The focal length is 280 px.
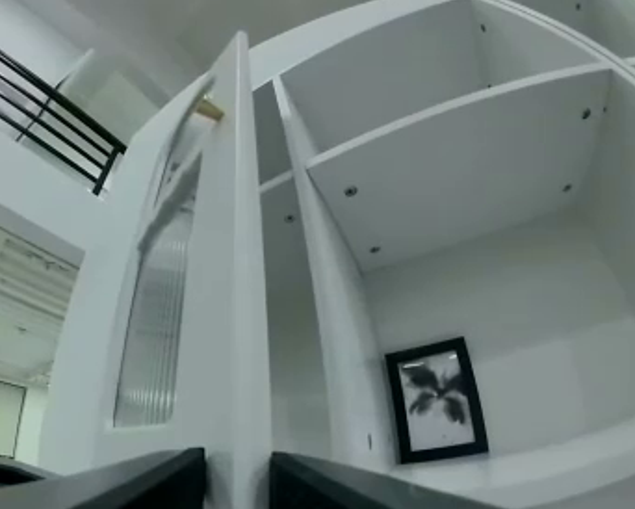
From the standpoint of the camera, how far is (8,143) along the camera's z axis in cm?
98.5

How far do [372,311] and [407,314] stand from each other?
56mm

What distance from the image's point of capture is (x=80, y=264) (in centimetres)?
133.4

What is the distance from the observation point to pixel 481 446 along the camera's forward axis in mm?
303

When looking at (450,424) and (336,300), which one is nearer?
(336,300)

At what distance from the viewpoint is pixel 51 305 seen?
5.914 feet

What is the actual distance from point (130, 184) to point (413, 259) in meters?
1.599

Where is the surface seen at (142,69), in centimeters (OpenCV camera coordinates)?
(-177.9, -220.4, 258.9)

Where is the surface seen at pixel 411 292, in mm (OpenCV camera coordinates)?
(152, 57, 462)

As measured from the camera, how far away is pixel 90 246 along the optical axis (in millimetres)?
1322

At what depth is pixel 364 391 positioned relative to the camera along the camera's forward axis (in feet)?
0.794

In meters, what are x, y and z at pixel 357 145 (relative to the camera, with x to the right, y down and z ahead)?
(0.045, -0.117, 0.314)

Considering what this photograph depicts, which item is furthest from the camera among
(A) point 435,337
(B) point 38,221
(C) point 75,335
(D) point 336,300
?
(B) point 38,221

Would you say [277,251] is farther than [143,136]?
No

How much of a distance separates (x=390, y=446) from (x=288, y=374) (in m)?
0.203

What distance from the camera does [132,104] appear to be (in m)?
2.839

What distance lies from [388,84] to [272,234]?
415 mm

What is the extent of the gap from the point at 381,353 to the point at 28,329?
3.684 metres

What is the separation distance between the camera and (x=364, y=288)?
483 mm

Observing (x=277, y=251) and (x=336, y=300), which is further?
(x=277, y=251)

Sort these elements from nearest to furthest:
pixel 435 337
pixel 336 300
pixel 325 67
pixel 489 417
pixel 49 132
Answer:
pixel 336 300
pixel 489 417
pixel 435 337
pixel 325 67
pixel 49 132

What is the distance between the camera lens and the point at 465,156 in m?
0.342

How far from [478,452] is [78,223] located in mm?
1954
